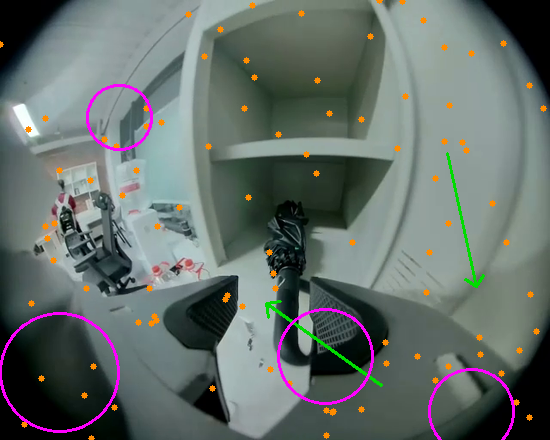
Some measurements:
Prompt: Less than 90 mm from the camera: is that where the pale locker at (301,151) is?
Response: No

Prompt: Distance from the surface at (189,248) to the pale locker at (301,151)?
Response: Estimated: 1459 mm.

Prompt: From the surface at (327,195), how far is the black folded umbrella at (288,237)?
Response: I get 363 mm.

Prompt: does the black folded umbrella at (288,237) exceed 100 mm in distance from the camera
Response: Yes

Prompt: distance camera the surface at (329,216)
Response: Roughly 462 mm from the viewpoint.

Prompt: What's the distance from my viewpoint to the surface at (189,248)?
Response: I'd say 1197 mm.

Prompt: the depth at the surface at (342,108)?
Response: Approximately 356 mm.

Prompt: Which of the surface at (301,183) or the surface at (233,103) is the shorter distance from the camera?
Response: Pretty sure it's the surface at (233,103).

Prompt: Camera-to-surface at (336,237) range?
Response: Looks like 334 mm.

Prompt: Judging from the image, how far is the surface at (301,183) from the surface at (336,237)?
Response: About 264 mm, straight-line.

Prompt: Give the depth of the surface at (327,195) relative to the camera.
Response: The camera is 494 mm from the surface at (327,195).

